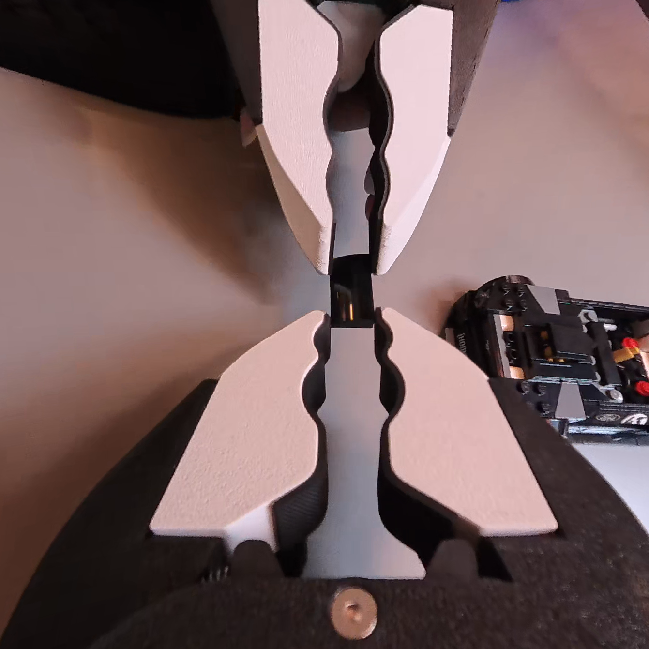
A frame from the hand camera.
Give me the depth of pixel (455, 49). (Unit: cm) No need to be exact. Reply in plain English.
Approximately 14 cm.

Compute the norm of the vector from pixel (112, 250) to pixel (399, 571). (Unit: cm) No need to be exact. Reply in plain English.
approx 18 cm

Camera distance of pixel (97, 148)? (Unit: cm) No need to be exact. Reply in plain English.
Pixel (97, 148) sits about 21 cm away.

Which one's nearer, pixel (314, 111) or pixel (112, 250)? Reply in plain English.
Pixel (314, 111) is in front.

how far away is pixel (559, 483) from the camera in this shot
(Unit: cm) No need to be exact. Reply in plain English.
Maybe 7 cm.

Depth estimate for pixel (399, 571), please. (Unit: cm) No need to be exact. Reply in plain English.
Looks like 15 cm.

